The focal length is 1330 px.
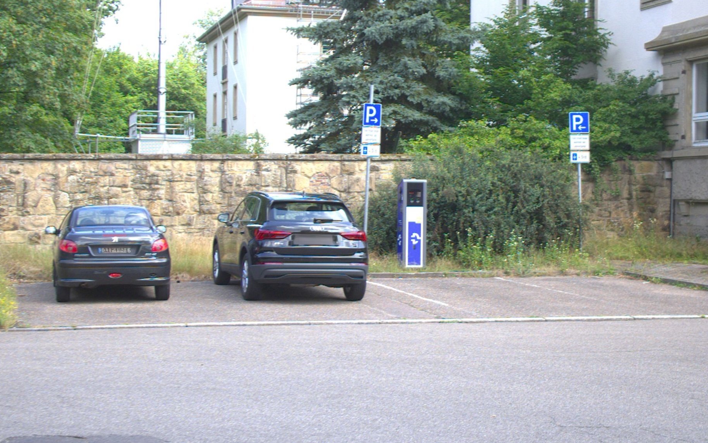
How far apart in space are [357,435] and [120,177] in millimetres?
18908

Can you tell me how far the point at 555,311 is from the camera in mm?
18322

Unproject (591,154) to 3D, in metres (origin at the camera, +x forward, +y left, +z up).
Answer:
(26.89, -4.78, 1.33)

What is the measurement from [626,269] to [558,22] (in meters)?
8.55

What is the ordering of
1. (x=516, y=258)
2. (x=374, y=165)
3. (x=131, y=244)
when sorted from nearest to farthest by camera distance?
(x=131, y=244)
(x=516, y=258)
(x=374, y=165)

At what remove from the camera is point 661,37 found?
3057 cm

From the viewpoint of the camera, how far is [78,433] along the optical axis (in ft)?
26.3

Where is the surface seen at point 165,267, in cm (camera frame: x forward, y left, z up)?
(1897, 269, -65)

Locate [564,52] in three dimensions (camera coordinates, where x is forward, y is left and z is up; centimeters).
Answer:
(3171, -502, 398)

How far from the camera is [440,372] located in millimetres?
10999

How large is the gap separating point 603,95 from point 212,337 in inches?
691

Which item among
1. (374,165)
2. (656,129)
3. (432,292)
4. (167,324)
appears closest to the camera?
(167,324)

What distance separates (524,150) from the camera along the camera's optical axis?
84.7 feet

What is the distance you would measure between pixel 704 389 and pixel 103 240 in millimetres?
10678

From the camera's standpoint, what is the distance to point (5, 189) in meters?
25.8

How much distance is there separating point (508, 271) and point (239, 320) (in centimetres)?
893

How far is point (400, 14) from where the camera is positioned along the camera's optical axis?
96.5 feet

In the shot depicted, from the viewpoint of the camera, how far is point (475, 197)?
25.2m

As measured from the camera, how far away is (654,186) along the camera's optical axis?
29.3 meters

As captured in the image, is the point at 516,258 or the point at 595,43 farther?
the point at 595,43

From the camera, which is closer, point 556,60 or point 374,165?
point 374,165

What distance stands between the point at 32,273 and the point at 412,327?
9.04 m

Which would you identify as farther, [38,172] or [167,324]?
[38,172]
